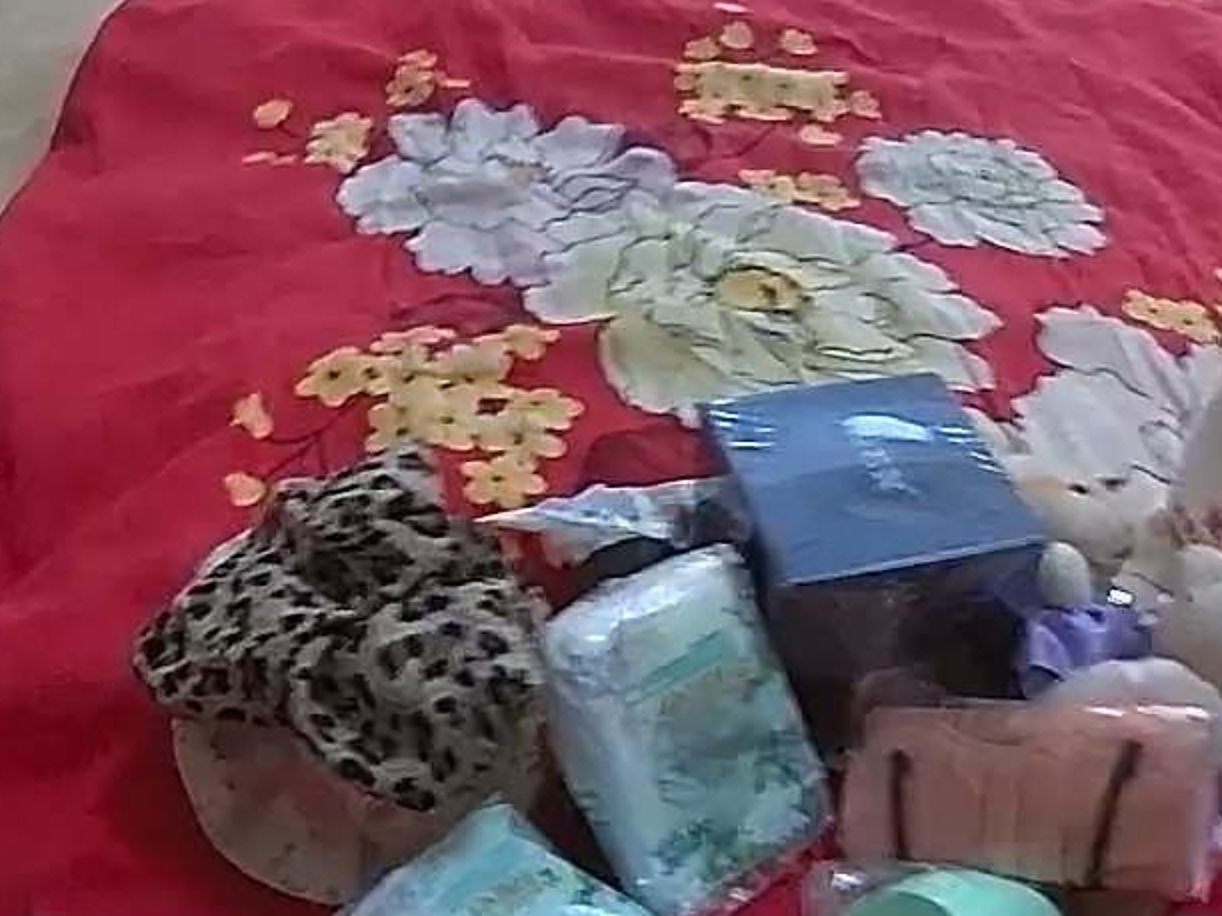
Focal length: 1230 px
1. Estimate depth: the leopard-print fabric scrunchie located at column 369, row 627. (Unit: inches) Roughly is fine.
10 in
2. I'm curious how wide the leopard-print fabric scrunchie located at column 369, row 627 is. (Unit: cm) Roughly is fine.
7 cm
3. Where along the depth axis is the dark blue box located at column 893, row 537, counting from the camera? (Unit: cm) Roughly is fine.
30 cm
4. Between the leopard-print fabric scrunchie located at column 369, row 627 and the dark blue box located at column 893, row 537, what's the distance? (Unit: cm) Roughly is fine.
13 cm
